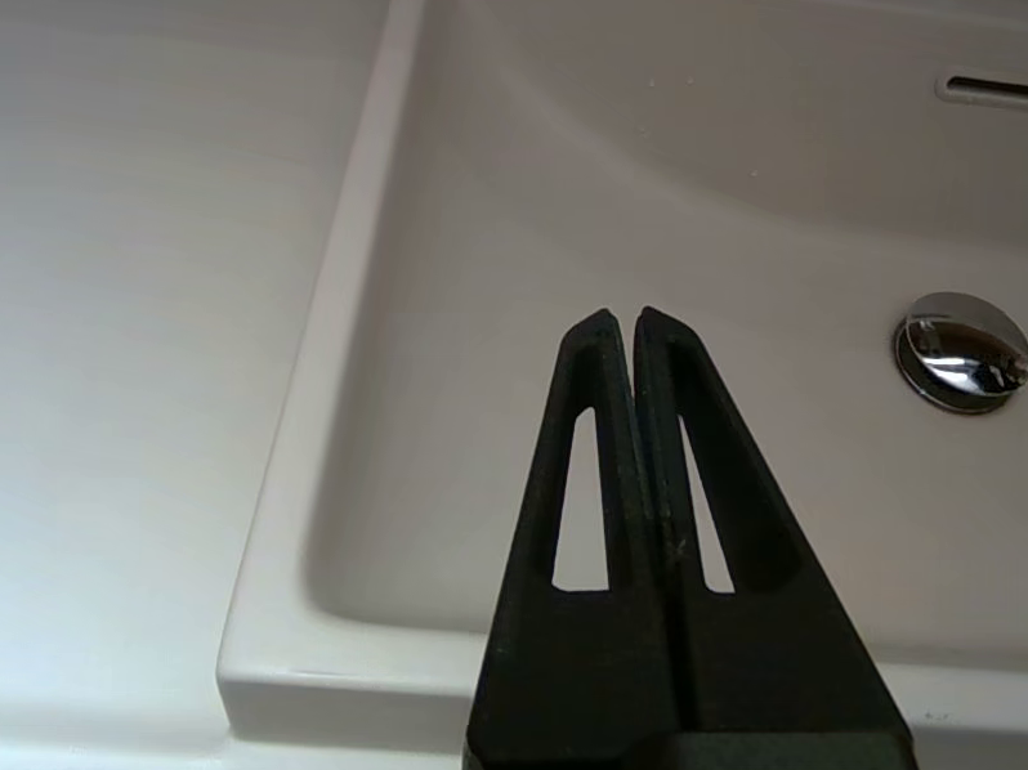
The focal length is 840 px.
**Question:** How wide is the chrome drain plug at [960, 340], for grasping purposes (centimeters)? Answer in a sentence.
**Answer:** The width across the chrome drain plug at [960, 340] works out to 7 centimeters.

